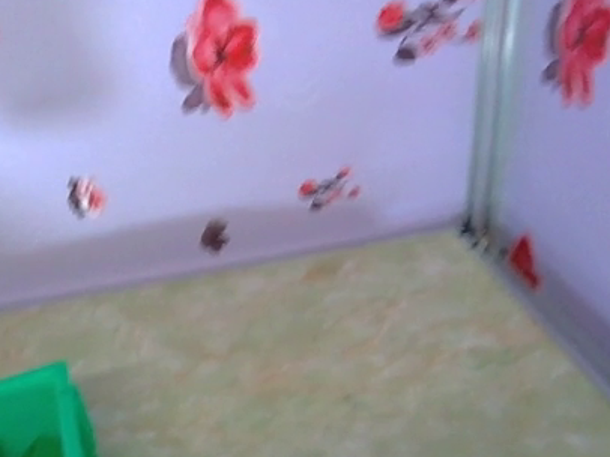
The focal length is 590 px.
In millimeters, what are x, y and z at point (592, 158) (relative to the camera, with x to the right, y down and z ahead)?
(251, -60, 535)

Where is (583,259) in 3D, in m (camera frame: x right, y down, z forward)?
(0.263, 0.030, 0.571)

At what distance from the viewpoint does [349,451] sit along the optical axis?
0.419 m

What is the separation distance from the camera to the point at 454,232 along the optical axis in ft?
2.237

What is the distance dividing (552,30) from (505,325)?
271mm

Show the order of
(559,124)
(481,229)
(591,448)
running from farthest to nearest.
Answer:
(481,229) > (559,124) > (591,448)

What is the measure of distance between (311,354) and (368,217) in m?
0.231

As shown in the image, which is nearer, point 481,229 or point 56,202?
point 56,202

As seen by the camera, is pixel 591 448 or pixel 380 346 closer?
pixel 591 448

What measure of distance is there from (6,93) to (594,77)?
1.718ft

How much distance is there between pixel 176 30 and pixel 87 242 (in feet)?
0.799

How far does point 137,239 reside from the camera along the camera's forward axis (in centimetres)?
64.1

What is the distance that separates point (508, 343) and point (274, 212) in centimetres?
28.6

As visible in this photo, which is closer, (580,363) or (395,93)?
(580,363)

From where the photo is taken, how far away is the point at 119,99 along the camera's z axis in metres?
0.570

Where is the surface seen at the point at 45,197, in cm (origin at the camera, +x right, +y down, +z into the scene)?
(-27.0, -3.2, 59.6)

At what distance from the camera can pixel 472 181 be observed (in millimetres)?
702

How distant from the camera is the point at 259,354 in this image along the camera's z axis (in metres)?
0.518

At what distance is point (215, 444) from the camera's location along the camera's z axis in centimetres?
43.0

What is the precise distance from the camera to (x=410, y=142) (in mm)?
666

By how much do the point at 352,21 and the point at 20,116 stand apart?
13.18 inches

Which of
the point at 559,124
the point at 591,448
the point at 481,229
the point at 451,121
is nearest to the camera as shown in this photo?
the point at 591,448

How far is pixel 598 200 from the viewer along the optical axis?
1.761 feet
